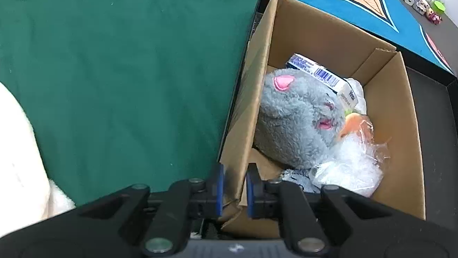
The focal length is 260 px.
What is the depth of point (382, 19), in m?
0.449
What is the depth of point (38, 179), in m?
0.172
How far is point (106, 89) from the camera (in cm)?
25.8
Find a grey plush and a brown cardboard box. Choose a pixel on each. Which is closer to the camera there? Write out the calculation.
Grey plush: at (290, 133), depth ~ 19.6 cm
Brown cardboard box: at (292, 27), depth ~ 25.3 cm
Compare the depths: 19.6 < 25.3
Closer: grey plush
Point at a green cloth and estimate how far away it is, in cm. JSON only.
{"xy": [117, 49], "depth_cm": 28.5}
